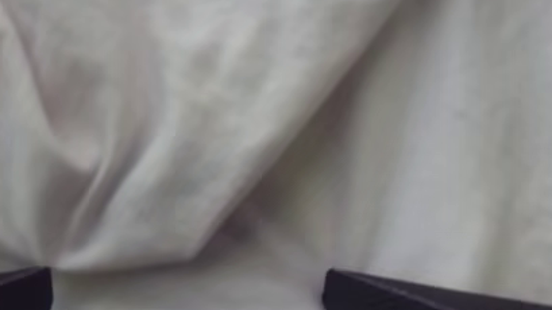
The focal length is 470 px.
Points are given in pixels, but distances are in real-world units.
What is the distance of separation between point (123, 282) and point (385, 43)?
100 mm

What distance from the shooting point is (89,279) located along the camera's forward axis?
4.40 inches

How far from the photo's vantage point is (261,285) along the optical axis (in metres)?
0.113

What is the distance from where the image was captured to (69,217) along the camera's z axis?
0.358 feet

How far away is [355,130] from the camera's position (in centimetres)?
12.8

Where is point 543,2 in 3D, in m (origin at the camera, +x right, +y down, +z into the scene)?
(0.097, -0.053, 0.140)

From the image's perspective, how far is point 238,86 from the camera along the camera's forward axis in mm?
117

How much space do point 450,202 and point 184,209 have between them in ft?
0.238

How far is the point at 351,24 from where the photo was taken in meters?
0.121

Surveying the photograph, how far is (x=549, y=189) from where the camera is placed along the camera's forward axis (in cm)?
12.5

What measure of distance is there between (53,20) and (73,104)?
27mm

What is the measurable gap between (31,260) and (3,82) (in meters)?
0.050

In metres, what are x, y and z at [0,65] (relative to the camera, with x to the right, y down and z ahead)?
(-0.076, -0.026, 0.112)

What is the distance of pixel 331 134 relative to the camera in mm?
126

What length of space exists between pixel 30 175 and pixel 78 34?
42 millimetres

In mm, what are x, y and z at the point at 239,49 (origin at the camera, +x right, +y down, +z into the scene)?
(-9, -28, 120)

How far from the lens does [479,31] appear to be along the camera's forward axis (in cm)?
13.7

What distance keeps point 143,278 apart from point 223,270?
0.021 m
